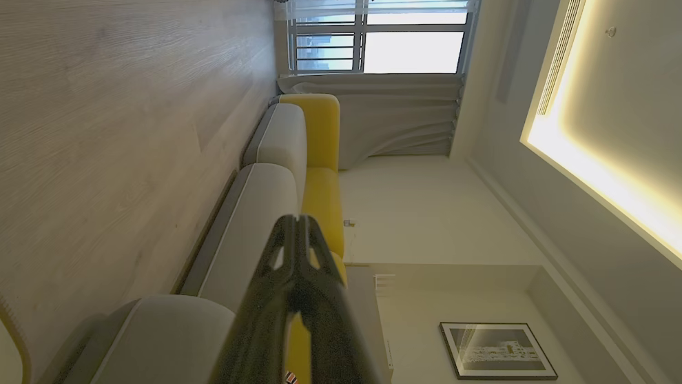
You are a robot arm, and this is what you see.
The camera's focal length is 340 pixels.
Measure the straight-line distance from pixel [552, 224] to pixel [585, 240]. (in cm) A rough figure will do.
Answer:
about 35 centimeters
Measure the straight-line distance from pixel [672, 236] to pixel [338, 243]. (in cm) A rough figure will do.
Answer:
about 212 centimeters
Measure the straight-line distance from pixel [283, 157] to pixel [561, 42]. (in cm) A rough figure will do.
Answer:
about 275 centimeters
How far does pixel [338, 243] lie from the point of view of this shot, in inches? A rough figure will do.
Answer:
about 91 inches
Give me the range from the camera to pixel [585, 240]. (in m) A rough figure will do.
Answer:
about 2.76 meters
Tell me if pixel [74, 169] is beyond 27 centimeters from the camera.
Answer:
yes
